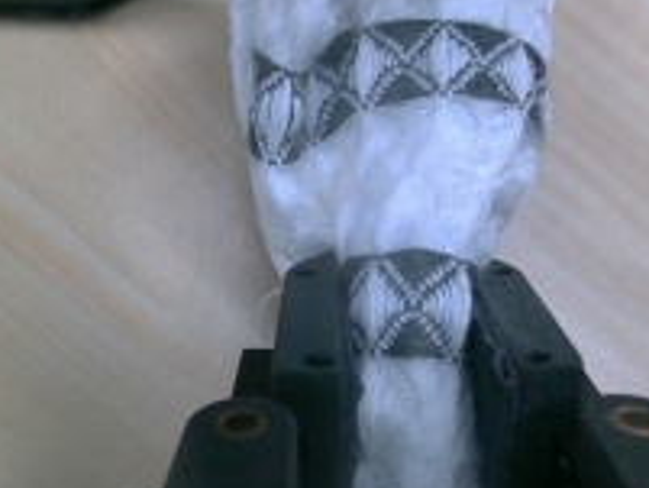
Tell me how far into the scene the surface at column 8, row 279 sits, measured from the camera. 13.6 cm
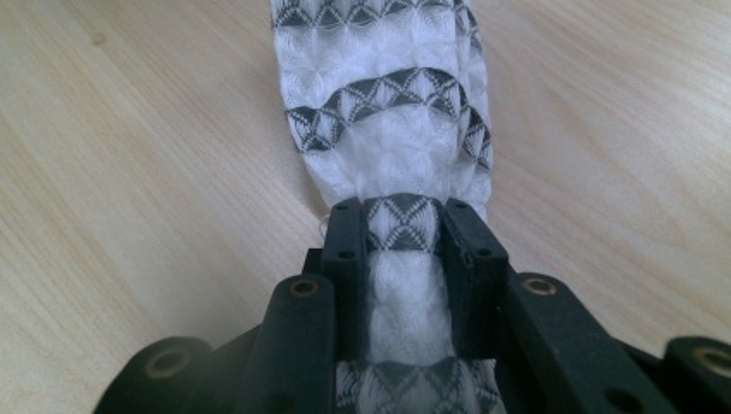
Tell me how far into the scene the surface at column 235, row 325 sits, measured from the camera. 10.7 cm
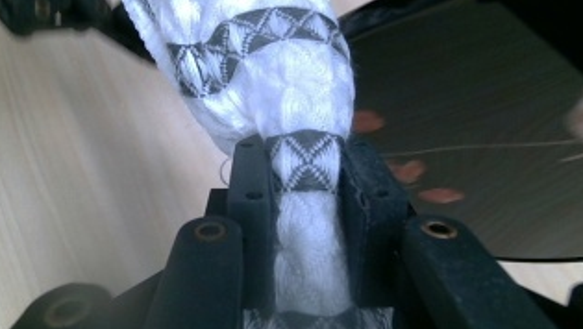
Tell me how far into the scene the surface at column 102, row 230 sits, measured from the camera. 24.5 cm
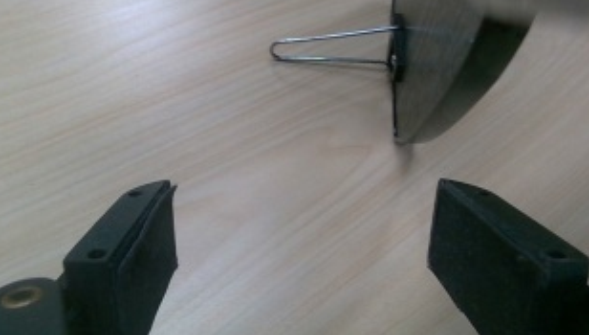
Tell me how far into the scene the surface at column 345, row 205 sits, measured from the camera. 20.0 cm
